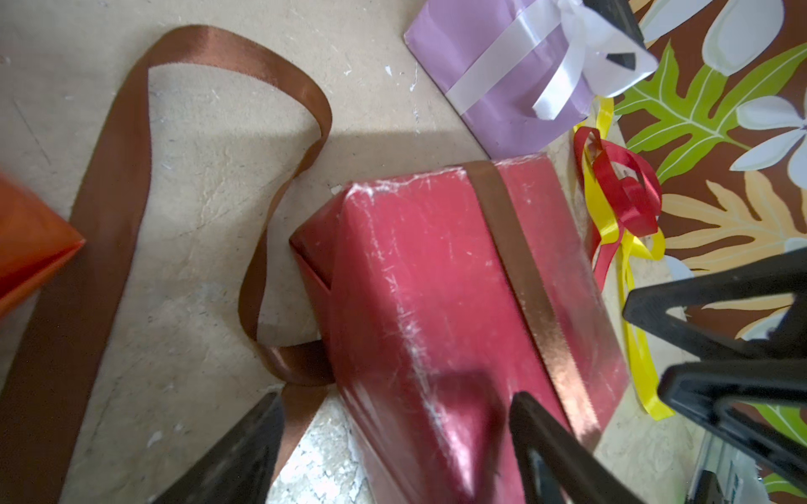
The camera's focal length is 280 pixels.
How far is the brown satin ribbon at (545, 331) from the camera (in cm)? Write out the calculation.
True size ≈ 12.3 cm
Opposite edges: (478, 161), (592, 449)
Size in pixels = √((592 − 478)² + (449 − 161)²) = 310 px
Depth = focal length × true size ÷ size in pixels = 280 × 12.3 ÷ 310 = 11.1 cm
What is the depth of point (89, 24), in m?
0.121
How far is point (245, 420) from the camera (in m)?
0.079
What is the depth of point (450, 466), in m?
0.083
